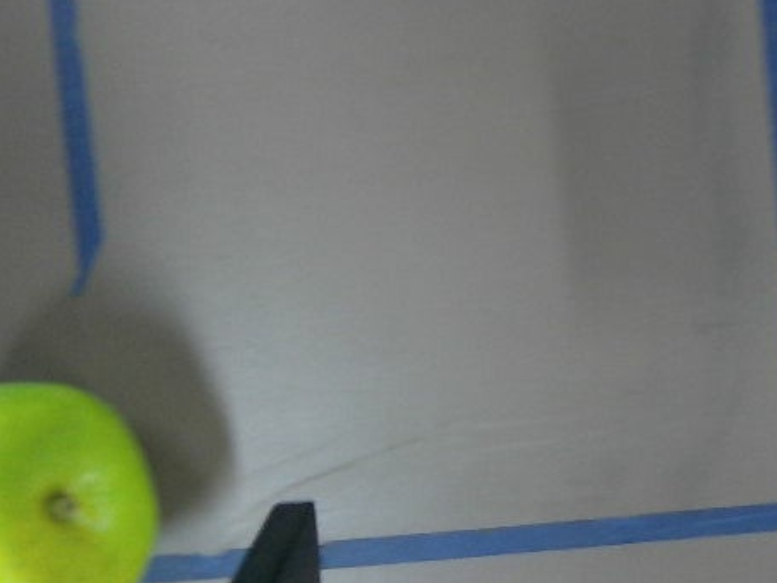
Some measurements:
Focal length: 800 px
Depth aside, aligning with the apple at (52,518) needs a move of 148 millimeters left and 40 millimeters down.
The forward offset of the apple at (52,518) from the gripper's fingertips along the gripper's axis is 78 millimeters.
